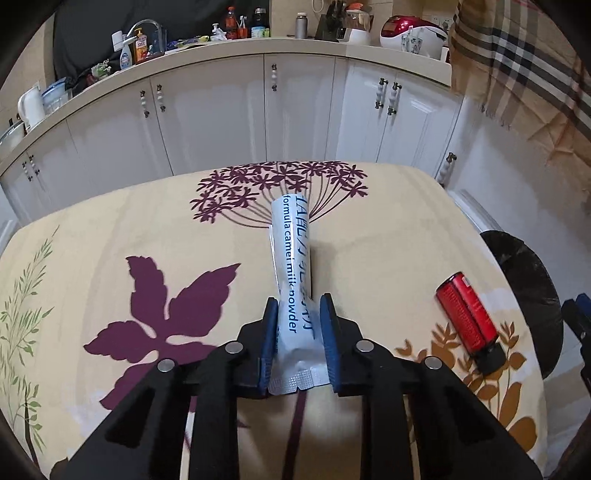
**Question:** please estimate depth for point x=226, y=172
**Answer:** 0.215 m

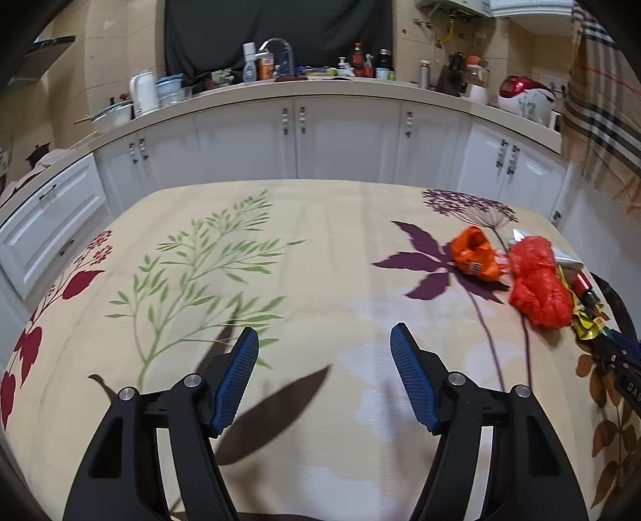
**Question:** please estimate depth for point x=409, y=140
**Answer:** 0.925 m

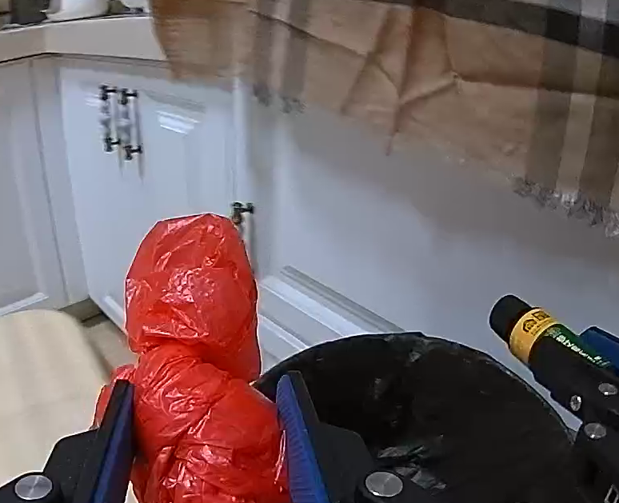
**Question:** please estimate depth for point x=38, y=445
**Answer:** 0.197 m

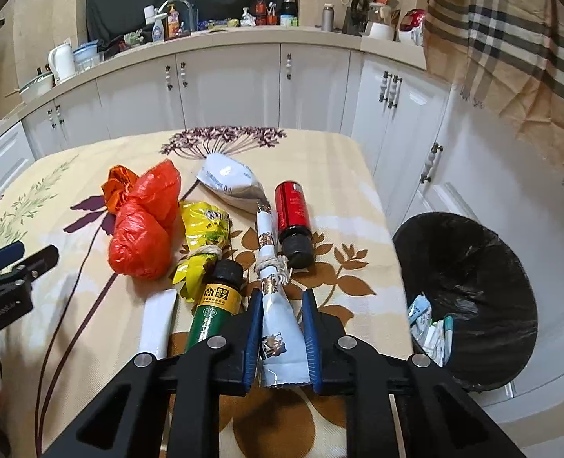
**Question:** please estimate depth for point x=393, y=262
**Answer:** 0.163 m

